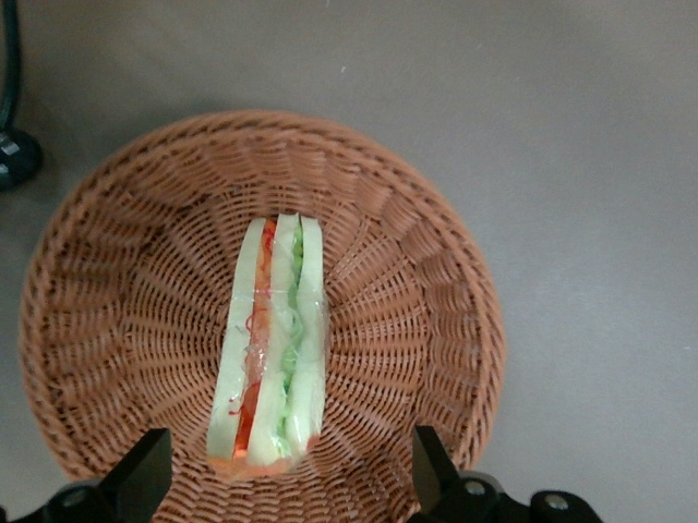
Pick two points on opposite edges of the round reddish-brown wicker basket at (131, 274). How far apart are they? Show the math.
True size ~ 28.1 cm
Edge pixels: (21, 317), (501, 317)
Size in pixels = 501 - 21 = 480 px
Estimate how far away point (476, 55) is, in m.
0.288
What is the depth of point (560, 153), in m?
0.295
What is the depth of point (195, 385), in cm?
29.5
